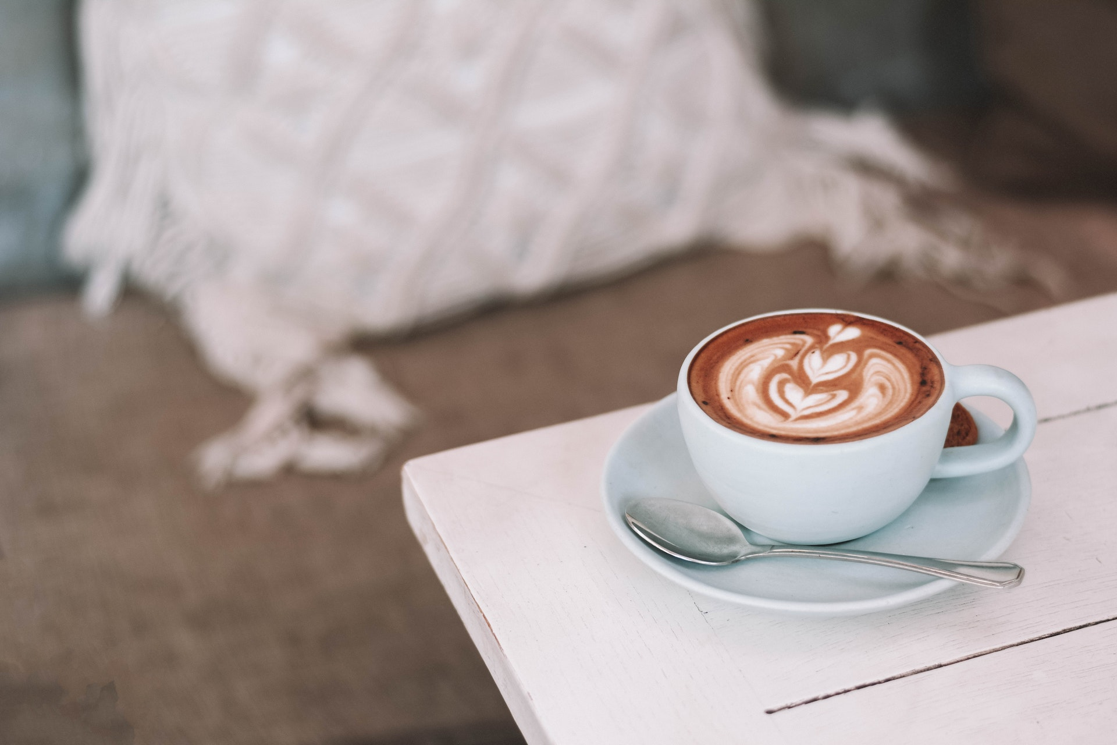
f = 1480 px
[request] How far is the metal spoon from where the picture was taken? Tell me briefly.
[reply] Approximately 52.9 cm.
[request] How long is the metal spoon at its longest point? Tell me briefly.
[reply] around 14.4 cm
